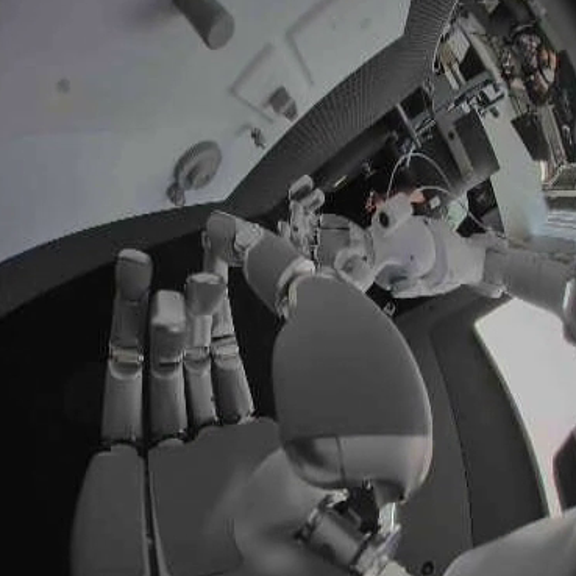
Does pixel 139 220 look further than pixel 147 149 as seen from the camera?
Yes

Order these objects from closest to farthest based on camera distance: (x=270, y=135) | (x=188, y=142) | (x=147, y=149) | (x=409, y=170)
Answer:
(x=147, y=149) → (x=188, y=142) → (x=270, y=135) → (x=409, y=170)

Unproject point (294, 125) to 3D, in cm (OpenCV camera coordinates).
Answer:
(1.7, -21.6, 31.4)

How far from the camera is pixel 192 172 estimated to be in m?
0.207

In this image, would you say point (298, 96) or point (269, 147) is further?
point (269, 147)

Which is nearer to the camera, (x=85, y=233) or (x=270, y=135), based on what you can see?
(x=85, y=233)

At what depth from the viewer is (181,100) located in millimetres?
128

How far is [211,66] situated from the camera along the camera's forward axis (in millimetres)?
121

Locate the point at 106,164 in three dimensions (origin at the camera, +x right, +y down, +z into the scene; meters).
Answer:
(-0.141, -0.083, 0.117)

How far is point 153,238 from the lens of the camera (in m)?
0.305

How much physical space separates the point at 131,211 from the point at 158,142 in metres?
0.090

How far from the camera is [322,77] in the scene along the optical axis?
22.1 cm

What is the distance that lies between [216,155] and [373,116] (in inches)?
20.61

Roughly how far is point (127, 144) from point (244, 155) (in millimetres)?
192

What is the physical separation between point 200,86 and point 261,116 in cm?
11.0

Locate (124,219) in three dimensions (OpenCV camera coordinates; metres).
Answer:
(-0.199, -0.072, 0.202)

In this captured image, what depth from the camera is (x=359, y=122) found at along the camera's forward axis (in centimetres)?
49.8

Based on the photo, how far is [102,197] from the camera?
0.458 ft

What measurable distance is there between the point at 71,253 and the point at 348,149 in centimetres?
147.0

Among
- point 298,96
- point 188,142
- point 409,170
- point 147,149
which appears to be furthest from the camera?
point 409,170

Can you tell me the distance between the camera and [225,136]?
0.708 ft

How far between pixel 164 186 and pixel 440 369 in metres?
2.498

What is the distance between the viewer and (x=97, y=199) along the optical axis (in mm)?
136
